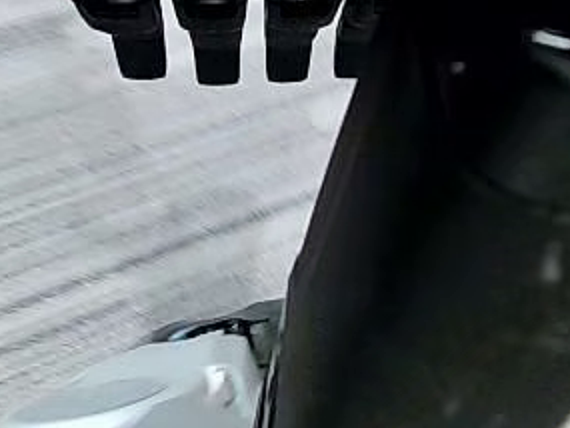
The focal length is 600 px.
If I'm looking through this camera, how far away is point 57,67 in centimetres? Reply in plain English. Relative to the camera, point 57,67 sits at a depth of 63.6cm.
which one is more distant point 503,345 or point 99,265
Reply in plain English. Of point 503,345 and point 99,265, the more distant from the viewpoint is point 99,265.
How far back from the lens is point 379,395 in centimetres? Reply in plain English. The image puts point 379,395 at a depth of 6.8cm.
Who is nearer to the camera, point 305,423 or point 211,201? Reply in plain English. Weighing point 305,423 against point 211,201 for camera distance, the nearer is point 305,423.
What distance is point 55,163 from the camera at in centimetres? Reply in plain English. Seen from the camera, point 55,163 lies at a depth of 61.4cm.
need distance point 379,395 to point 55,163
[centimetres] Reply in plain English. The Euclidean distance from point 379,395 to point 55,163 measures 60.4cm.
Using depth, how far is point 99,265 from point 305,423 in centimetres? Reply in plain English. The 3D distance between point 99,265 and point 305,423 comes to 55.7cm.
